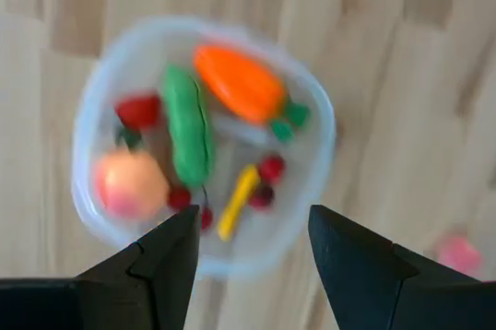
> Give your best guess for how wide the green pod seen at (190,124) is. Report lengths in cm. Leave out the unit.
2.7
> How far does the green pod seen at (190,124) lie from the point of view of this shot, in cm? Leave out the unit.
20.4
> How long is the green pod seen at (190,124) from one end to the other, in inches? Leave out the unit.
3.5
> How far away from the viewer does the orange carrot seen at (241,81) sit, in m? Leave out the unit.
0.199
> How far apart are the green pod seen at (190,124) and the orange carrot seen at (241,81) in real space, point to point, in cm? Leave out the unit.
4.5
